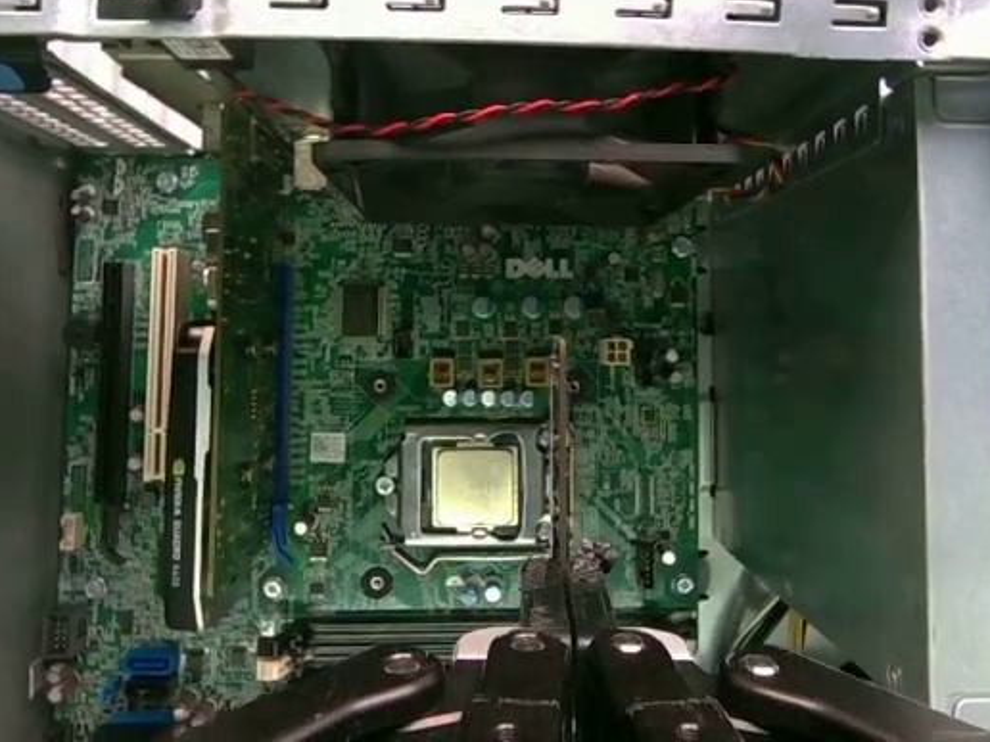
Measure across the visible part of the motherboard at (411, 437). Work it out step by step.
Real span ≈ 24.4 cm
Endpoints: (68, 434), (699, 440)
Apparent span = √((699 − 68)² + (440 − 434)²) = 631 px
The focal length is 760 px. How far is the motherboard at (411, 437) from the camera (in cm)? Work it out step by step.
Depth = focal length × real span ÷ apparent span = 760 × 24.4 ÷ 631 = 29.4 cm
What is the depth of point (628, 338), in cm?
30.2
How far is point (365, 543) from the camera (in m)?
0.29
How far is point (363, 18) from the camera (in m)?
0.14
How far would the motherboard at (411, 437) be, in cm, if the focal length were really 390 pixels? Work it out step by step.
Depth = focal length × real span ÷ apparent span = 390 × 24.4 ÷ 631 = 15.1 cm
